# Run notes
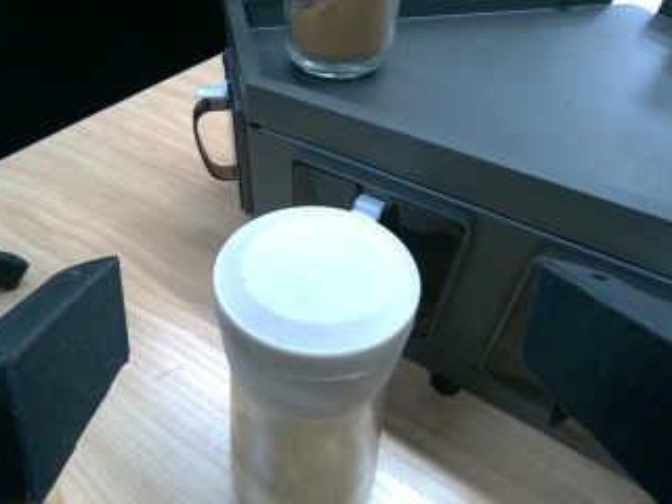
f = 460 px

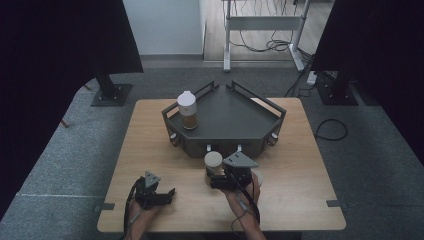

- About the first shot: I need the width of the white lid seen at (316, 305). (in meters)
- about 0.051 metres
